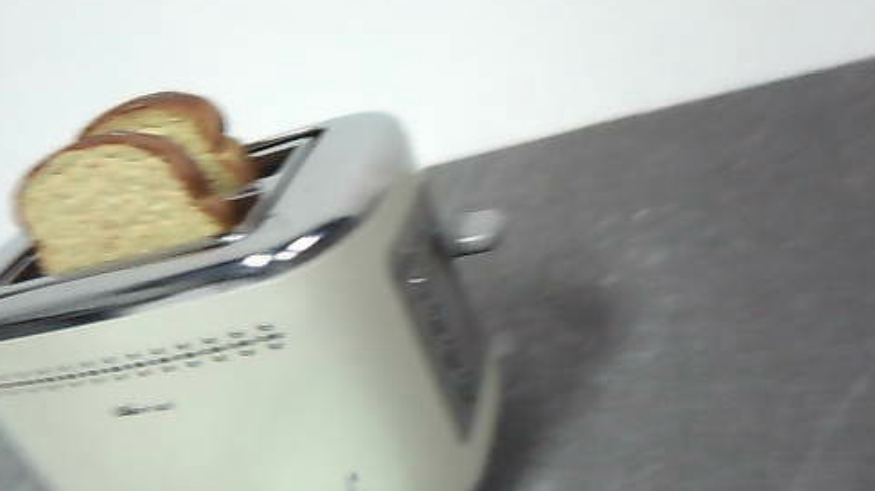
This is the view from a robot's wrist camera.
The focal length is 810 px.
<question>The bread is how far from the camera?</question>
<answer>It's 0.357m away.</answer>
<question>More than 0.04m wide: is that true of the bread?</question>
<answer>Yes.</answer>
